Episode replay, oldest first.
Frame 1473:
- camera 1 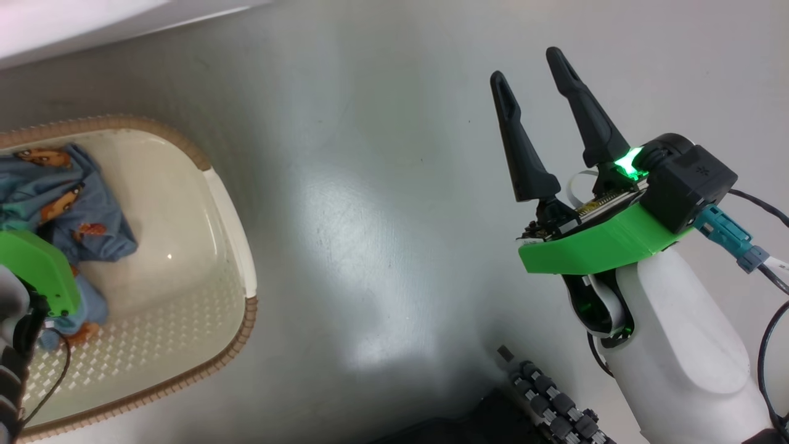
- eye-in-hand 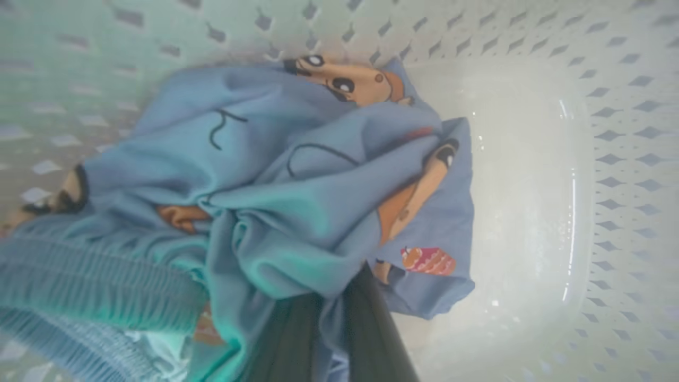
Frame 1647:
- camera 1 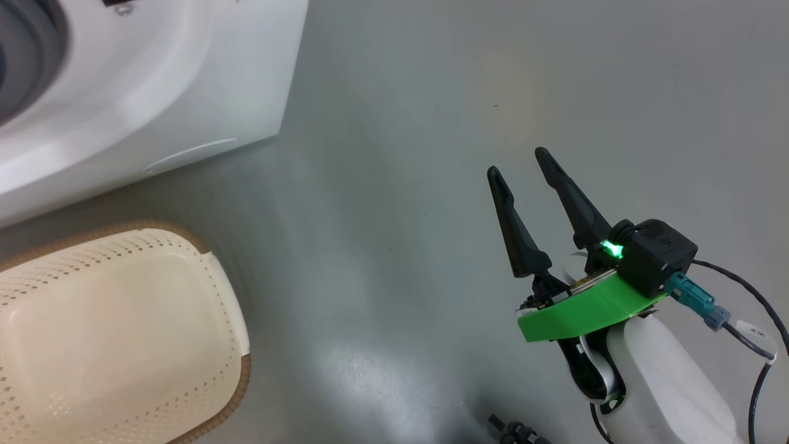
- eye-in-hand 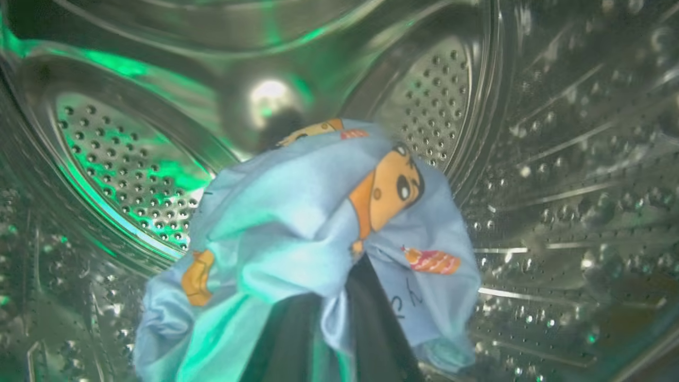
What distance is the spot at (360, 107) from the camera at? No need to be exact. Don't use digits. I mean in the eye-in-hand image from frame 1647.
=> two hundred eighty-three millimetres
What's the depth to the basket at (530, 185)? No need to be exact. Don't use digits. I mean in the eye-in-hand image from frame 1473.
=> one hundred forty-nine millimetres
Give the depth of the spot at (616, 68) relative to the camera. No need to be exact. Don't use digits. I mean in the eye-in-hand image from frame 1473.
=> one hundred twenty millimetres
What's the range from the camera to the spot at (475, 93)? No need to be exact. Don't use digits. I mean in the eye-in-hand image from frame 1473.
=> one hundred thirty-seven millimetres
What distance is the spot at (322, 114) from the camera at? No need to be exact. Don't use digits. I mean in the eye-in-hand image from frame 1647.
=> two hundred eighty-four millimetres
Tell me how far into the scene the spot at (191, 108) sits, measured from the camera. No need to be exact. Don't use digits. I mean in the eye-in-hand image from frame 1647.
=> two hundred sixty-three millimetres
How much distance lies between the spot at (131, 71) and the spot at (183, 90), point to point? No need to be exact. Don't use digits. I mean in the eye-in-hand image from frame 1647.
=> forty-eight millimetres
